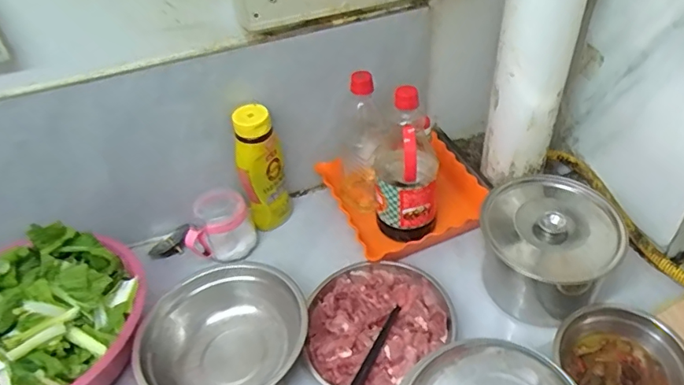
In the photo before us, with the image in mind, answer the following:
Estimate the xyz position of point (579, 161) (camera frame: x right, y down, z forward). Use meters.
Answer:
(0.428, -0.055, 0.877)

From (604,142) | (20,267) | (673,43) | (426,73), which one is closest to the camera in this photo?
(673,43)

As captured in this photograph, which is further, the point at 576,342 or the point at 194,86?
the point at 194,86

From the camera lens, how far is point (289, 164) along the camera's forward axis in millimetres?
945

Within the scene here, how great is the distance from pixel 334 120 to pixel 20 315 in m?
0.52

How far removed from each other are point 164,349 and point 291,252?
0.25 m

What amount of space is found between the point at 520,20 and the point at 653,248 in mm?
422

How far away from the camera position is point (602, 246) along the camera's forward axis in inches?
25.91

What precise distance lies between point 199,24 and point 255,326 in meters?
0.43

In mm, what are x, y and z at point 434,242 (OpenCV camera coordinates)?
(152, 82, 833)

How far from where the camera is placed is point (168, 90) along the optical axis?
768mm

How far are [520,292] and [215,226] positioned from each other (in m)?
0.47

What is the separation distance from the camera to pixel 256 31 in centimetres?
74.5

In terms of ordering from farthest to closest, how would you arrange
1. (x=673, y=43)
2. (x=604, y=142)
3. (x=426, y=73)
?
(x=426, y=73), (x=604, y=142), (x=673, y=43)

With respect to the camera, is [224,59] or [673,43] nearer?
[673,43]

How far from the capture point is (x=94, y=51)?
817 mm

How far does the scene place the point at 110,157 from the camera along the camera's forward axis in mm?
816

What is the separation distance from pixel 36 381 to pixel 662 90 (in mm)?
889

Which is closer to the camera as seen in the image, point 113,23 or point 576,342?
point 576,342

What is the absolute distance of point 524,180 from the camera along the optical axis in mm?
776

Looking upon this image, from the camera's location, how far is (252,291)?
788 mm

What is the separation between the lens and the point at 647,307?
0.72 meters

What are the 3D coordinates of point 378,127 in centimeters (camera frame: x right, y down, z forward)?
(6.5, -11.2, 86.9)
